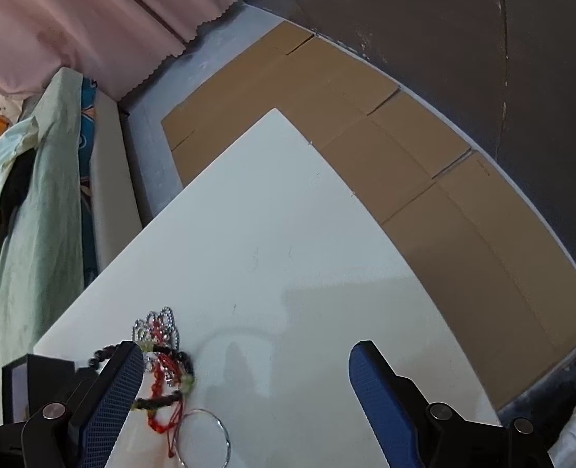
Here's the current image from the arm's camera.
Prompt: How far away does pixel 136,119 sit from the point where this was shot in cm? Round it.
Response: 134cm

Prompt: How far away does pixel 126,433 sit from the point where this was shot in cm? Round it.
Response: 21cm

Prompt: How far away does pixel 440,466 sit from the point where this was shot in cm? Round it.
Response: 5cm

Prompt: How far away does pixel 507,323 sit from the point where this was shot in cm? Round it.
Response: 46cm

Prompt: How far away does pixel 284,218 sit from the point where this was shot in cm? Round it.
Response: 21cm

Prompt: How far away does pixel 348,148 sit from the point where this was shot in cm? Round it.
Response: 74cm

